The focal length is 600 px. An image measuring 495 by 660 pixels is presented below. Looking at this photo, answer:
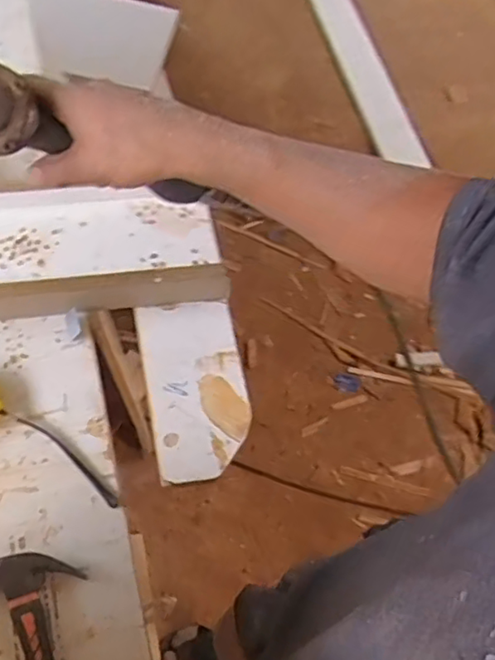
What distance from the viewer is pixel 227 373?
2.090 feet

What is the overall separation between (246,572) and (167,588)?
0.18 m

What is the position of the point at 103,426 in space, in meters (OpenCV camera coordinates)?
(-0.144, 0.098, 0.578)

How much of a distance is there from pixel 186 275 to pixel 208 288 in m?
0.03

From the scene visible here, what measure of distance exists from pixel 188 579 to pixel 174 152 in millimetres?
1065

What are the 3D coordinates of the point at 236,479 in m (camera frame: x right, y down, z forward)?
(-0.027, 0.353, 1.372)

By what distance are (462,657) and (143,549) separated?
111.7 cm

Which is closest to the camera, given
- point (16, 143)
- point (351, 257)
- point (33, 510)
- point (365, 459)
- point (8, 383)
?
point (16, 143)

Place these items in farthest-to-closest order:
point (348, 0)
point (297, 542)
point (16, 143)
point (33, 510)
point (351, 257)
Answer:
1. point (348, 0)
2. point (297, 542)
3. point (33, 510)
4. point (351, 257)
5. point (16, 143)

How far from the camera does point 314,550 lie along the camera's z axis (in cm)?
132.5

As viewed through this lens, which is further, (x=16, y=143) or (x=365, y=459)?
(x=365, y=459)

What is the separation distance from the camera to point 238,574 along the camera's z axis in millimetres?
1267

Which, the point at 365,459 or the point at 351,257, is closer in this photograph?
the point at 351,257

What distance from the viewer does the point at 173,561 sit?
124.5cm

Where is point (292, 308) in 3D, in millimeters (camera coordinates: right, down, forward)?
(109, -43, 1657)

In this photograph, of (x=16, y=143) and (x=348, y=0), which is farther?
(x=348, y=0)

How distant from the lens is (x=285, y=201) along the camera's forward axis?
0.42m

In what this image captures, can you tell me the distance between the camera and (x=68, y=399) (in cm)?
58.5

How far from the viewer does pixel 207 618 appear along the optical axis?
1196mm

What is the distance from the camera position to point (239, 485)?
1369 millimetres

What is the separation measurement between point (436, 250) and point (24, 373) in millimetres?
402

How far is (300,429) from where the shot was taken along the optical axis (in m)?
1.49

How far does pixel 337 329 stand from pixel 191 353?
3.447 feet
